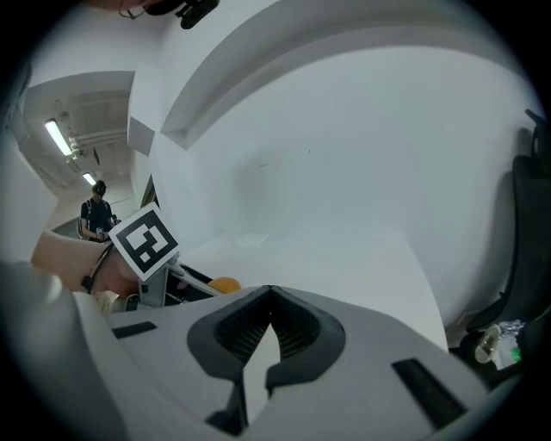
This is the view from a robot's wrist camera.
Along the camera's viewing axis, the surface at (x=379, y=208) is 30.2 centimeters out.
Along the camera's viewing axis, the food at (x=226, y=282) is 22.3 centimeters out.
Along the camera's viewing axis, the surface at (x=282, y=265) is 33.9 centimeters out.
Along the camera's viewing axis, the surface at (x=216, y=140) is 53.1 centimeters out.
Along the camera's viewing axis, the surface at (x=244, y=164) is 49.6 centimeters out.
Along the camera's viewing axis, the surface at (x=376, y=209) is 30.7 centimeters out.
